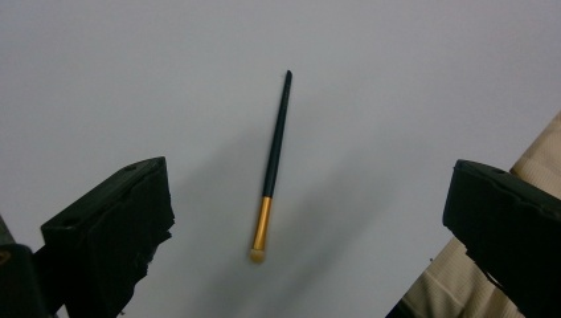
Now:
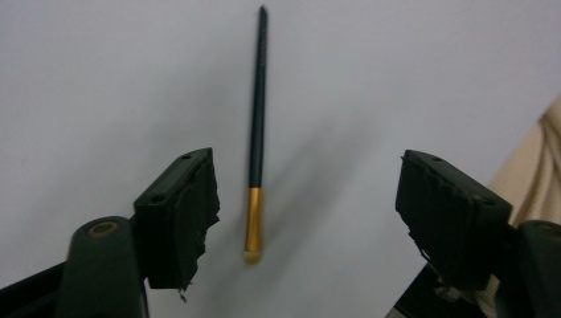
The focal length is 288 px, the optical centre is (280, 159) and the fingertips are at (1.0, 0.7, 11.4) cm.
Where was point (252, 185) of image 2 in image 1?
[265, 194]
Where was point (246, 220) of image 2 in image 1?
[256, 223]
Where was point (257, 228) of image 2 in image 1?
[264, 229]
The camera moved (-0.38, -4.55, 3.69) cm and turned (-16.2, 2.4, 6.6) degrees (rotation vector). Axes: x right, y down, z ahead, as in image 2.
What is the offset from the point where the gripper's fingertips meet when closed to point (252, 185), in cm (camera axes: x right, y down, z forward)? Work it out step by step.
Match in image 1: (265, 194)
Lens distortion: small
Without the rotation = (265, 194) rotated by (16.2, -2.4, -6.6) degrees = (252, 114)
Disparity in y = 114 − 185 = -71 px
Pixels from centre = 114 − 159 = -45 px
Depth = (focal length × move down − pixels from centre × move ahead) / disparity = (288 × (-4.55) − (-45) × 3.69) / (-71) = (-1310.4 − (-166.05)) / (-71) = -1144.35 / (-71) = 16.1 cm
Right of the camera = (x − centre x) × depth / focal length = (252 − 280) × 16.1 / 288 = -1.6 cm
Down from the camera = (y − centre y) × depth / focal length = (185 − 159) × 16.1 / 288 = 1.5 cm
From the fingertips = (right, down, depth) − fingertips = (-1.6, 1.5, 16.1) − (1.0, 0.7, 11.4) = (-2.6, 0.8, 4.7) cm
Between the fingers? no
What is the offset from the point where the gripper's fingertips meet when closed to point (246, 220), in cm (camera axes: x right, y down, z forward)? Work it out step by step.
Match in image 1: (256, 223)
Lens distortion: small
Without the rotation = (256, 223) rotated by (16.2, -2.4, -6.6) degrees = (247, 144)
Disparity in y = 144 − 220 = -76 px
Pixels from centre = 144 − 159 = -15 px
Depth = (focal length × move down − pixels from centre × move ahead) / disparity = (288 × (-4.55) − (-15) × 3.69) / (-76) = (-1310.4 − (-55.35)) / (-76) = -1255.05 / (-76) = 16.5 cm
Right of the camera = (x − centre x) × depth / focal length = (246 − 280) × 16.5 / 288 = -1.9 cm
Down from the camera = (y − centre y) × depth / focal length = (220 − 159) × 16.5 / 288 = 3.5 cm
From the fingertips = (right, down, depth) − fingertips = (-1.9, 3.5, 16.5) − (1.0, 0.7, 11.4) = (-2.9, 2.8, 5.1) cm
Between the fingers? no
